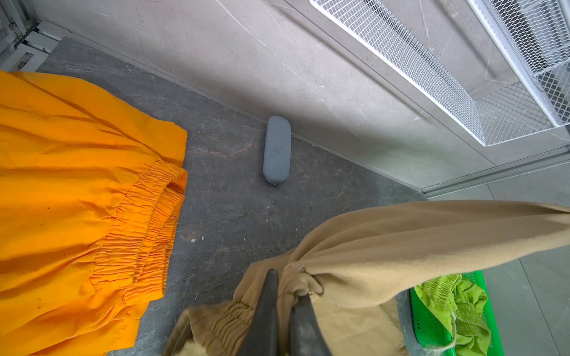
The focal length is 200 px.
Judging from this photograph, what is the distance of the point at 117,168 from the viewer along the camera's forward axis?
27.0 centimetres

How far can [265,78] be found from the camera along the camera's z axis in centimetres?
41.5

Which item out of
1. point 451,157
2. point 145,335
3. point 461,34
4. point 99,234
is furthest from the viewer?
point 451,157

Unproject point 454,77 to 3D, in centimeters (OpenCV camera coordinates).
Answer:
(33.3, -16.9, 39.2)

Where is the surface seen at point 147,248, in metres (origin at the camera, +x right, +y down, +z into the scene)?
(-0.183, 0.099, 0.265)

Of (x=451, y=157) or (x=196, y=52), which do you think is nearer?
(x=196, y=52)

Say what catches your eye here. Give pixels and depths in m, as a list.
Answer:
- grey case (277, 150): 0.440 m

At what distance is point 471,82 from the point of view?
1.314 ft

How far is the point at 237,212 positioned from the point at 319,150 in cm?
29.1

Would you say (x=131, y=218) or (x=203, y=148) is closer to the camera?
(x=131, y=218)

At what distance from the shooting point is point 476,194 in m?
0.722

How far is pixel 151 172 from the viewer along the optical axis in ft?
0.939

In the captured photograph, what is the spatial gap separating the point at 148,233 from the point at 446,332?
1.997 feet

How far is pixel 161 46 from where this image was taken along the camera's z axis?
0.366 metres

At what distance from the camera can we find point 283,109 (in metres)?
0.485

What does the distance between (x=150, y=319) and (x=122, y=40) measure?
430 mm

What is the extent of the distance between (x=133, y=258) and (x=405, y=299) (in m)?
0.626

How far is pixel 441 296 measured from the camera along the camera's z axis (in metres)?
0.431
